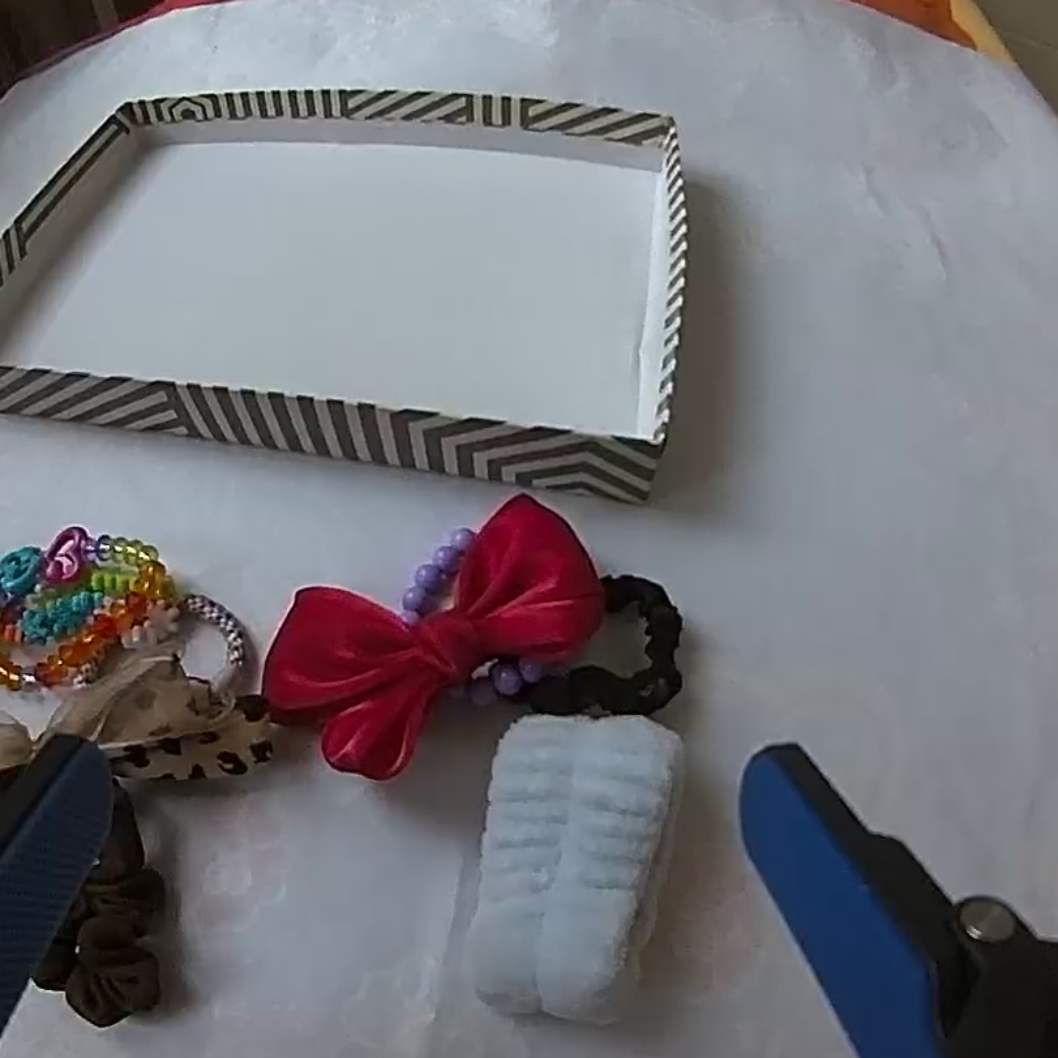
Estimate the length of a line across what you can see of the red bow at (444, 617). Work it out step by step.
True span: about 10.3 cm
Edge pixels: (291, 721), (572, 531)
Span in the image = sqrt((572 - 291)^2 + (721 - 531)^2) = 339 px
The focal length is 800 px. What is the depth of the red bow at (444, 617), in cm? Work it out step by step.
Depth = focal length * true span / span in the image = 800 * 10.3 / 339 = 24.3 cm
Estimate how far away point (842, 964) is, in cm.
7.3
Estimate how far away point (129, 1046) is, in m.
0.191
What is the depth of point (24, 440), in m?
0.324
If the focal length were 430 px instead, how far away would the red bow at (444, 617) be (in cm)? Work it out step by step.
Depth = focal length * true span / span in the image = 430 * 10.3 / 339 = 13.1 cm
